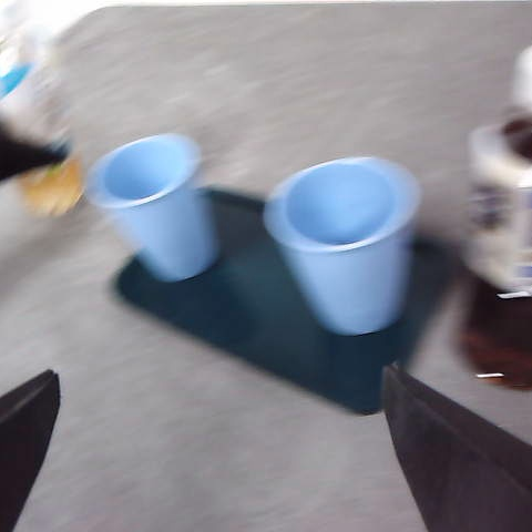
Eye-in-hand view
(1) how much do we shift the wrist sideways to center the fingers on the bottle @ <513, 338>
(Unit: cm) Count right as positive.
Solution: 16.6
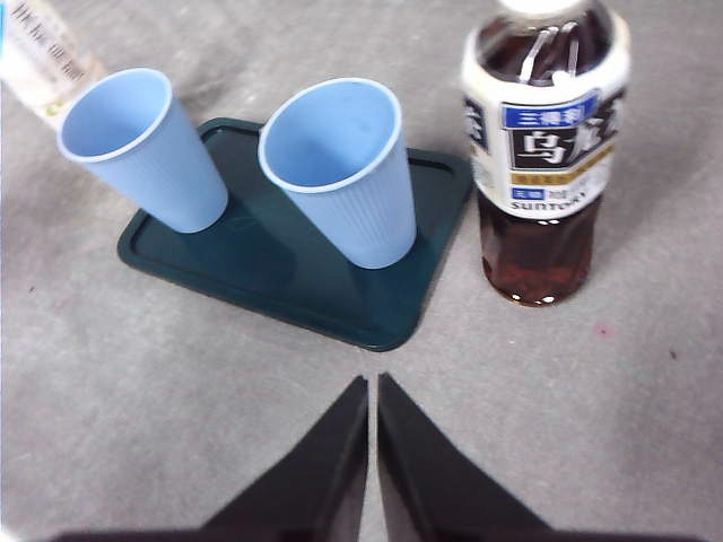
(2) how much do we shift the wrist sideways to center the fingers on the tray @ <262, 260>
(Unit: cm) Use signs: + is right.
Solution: -8.3
